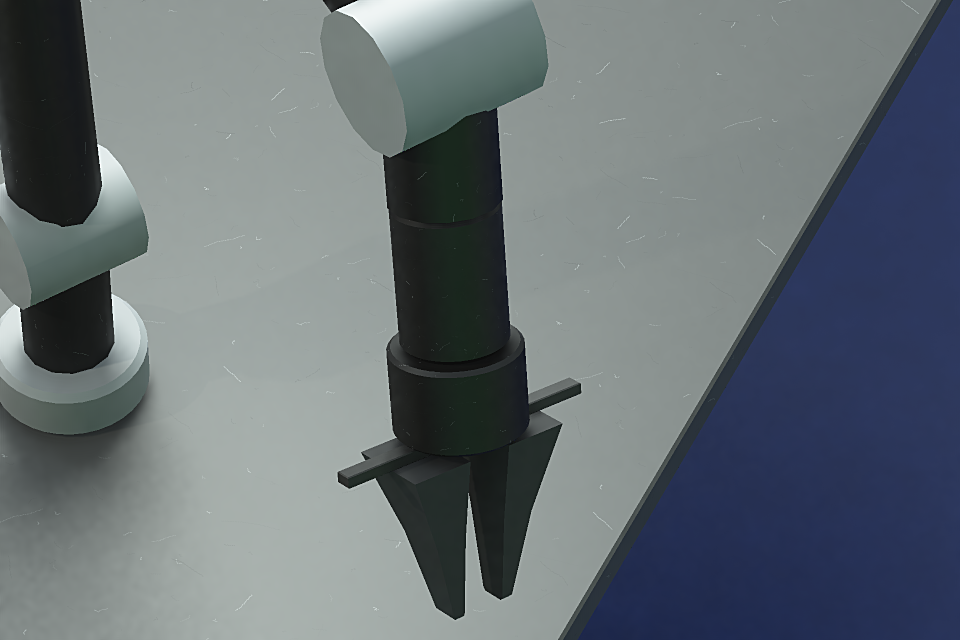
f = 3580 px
What's the depth to the point at x=69, y=203? Tell me briefly. Answer: The point at x=69, y=203 sits about 6.3 feet away.
Find the distance between the point at x=254, y=25 and the camera. Tell me briefly. Answer: Depth: 7.4 feet.
Length of the straight line joining the point at x=99, y=132 and the point at x=583, y=408? Tell me briefly. Answer: Somewhere around 1.2 feet.
camera to the point at x=3, y=334 distance pls
Tell me briefly. Answer: The depth is 6.7 feet.
So how far away from us is the point at x=583, y=408 in this picture? Tell me briefly. Answer: About 6.8 feet.
For this image, determine the depth of the point at x=119, y=252. Tell me briefly. Answer: Its depth is about 6.4 feet.
Give the 3D distance separating the point at x=254, y=25 and the point at x=802, y=226. Tell me briefly. Answer: I'd say 1.2 feet.
Would you say the point at x=99, y=132 sits under 4 feet away from the camera? Answer yes or no. Answer: No
